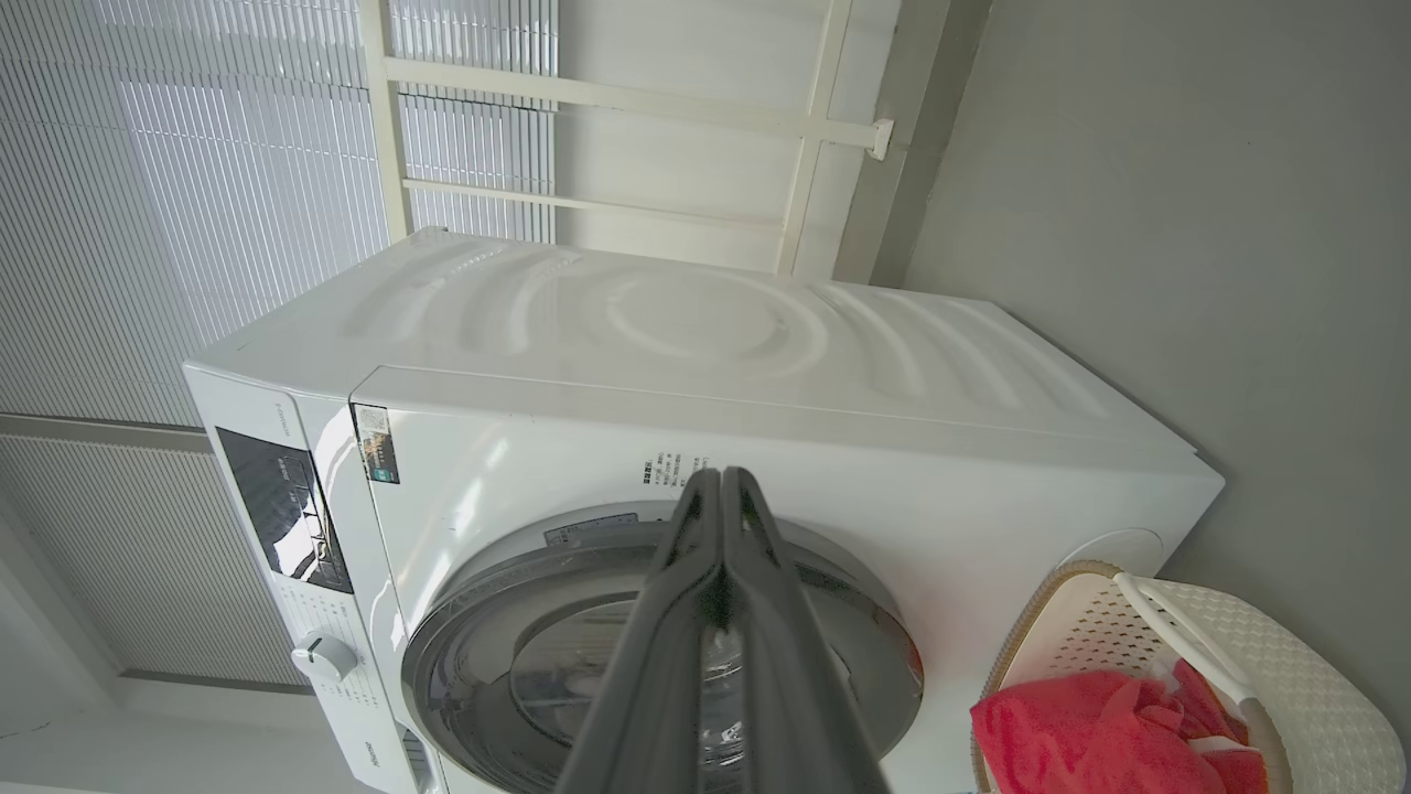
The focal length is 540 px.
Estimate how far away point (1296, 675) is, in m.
0.32
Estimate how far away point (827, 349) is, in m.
0.54
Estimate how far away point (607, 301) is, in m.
0.58
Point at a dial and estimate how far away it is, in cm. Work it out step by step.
Location: (320, 657)
Edges: (305, 636), (345, 677)
Size in pixels = √((345 − 305)² + (677 − 636)²) = 57 px
Real size ≈ 5.5 cm
Depth = focal length × real size / size in pixels = 540 × 5.5 / 57 = 52.1 cm
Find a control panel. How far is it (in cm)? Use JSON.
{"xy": [280, 507], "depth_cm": 43.1}
